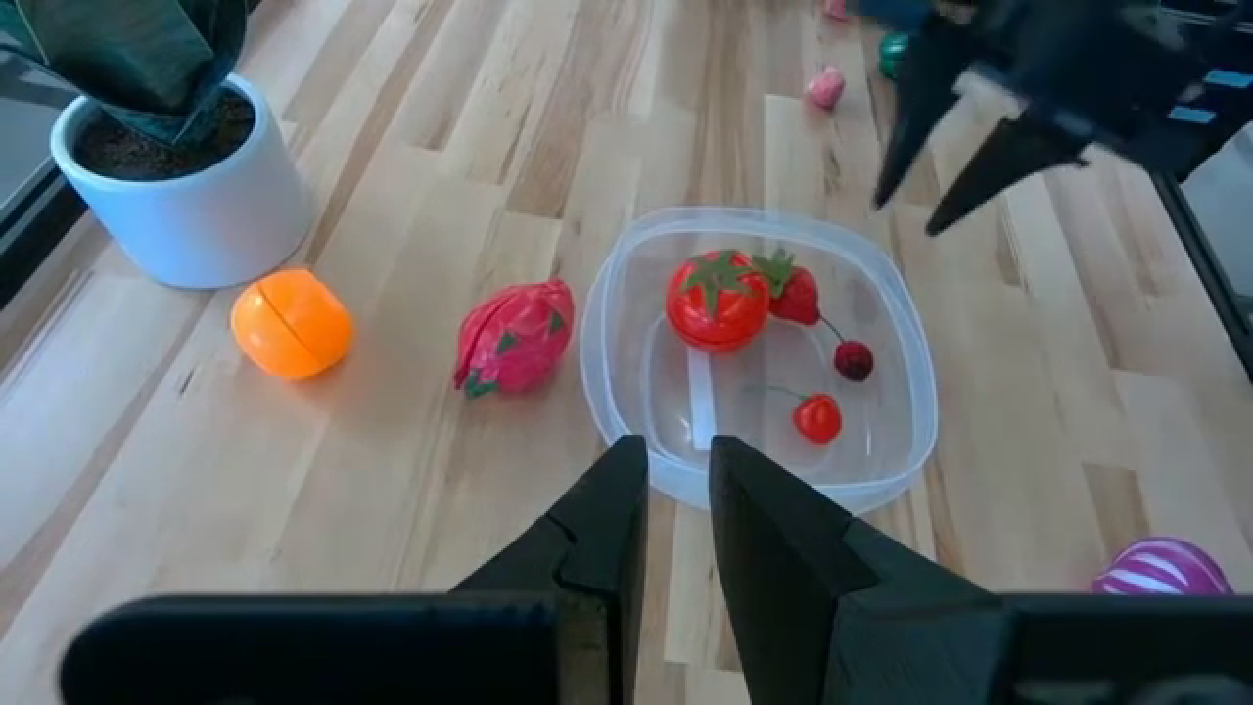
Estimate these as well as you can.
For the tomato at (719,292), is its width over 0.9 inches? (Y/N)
Y
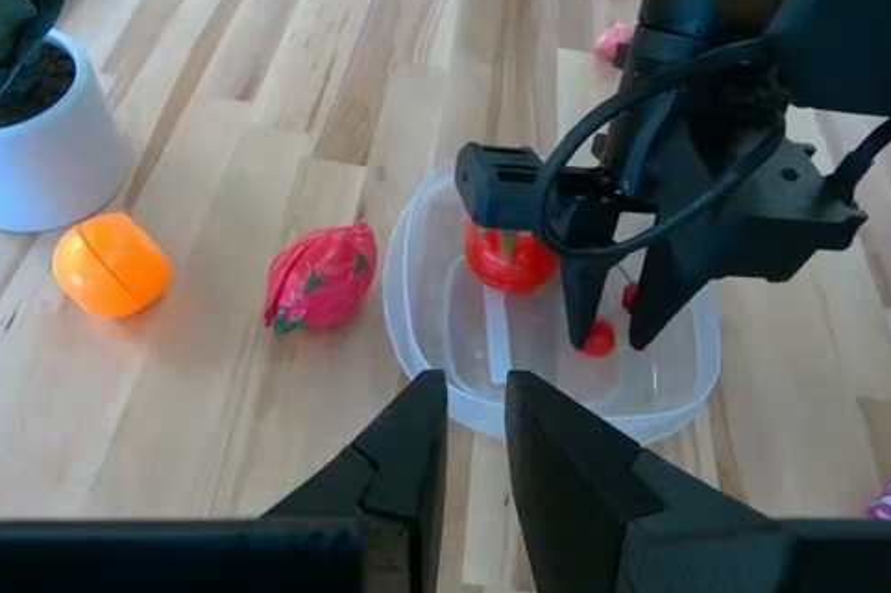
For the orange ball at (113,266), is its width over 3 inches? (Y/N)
N
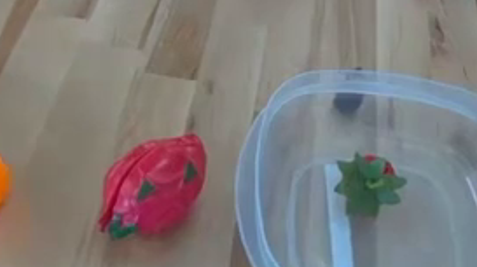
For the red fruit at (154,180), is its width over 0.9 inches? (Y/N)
Y
